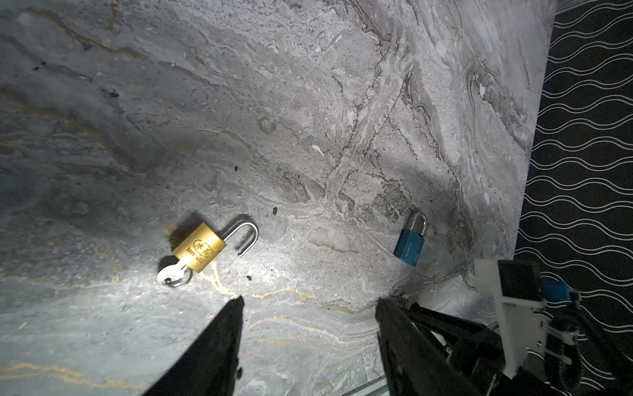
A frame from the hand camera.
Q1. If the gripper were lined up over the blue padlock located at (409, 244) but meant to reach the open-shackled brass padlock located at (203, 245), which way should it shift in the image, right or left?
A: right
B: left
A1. B: left

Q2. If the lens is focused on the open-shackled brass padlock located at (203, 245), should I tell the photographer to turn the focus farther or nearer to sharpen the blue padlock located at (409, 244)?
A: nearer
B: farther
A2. B: farther

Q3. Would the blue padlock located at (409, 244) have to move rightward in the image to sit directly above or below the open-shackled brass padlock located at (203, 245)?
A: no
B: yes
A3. A: no

